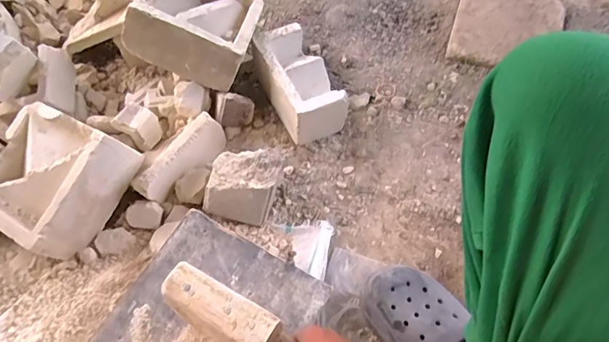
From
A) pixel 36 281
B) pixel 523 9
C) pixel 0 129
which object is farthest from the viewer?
pixel 523 9

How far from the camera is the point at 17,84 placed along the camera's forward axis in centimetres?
75.5

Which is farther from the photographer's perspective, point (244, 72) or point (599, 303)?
point (244, 72)

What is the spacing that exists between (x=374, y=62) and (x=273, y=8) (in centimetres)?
26.1

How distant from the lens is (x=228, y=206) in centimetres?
70.9

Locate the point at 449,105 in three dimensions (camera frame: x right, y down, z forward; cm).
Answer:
(27.5, -12.5, 84.9)

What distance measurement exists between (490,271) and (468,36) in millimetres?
627

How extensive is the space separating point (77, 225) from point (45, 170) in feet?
0.328

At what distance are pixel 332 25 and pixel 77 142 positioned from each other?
1.777 feet

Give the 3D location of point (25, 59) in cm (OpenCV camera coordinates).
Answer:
(-45.7, -18.4, 73.8)

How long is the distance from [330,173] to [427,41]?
359mm

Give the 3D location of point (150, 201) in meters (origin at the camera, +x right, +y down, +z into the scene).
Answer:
(-0.249, 0.050, 0.726)

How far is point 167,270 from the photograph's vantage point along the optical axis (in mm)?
626

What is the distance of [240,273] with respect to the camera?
629mm

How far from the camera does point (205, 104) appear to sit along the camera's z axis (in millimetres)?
810

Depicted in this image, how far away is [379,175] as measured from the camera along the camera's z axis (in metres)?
0.786

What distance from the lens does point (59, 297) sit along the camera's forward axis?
0.648 metres

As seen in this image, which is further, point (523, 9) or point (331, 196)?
point (523, 9)

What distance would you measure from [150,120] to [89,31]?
0.251 metres

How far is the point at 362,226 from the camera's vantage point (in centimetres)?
74.4

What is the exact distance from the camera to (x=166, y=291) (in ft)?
1.699

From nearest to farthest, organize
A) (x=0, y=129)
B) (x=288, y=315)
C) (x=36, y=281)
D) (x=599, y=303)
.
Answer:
(x=599, y=303) < (x=288, y=315) < (x=36, y=281) < (x=0, y=129)

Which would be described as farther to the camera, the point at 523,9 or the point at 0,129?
the point at 523,9
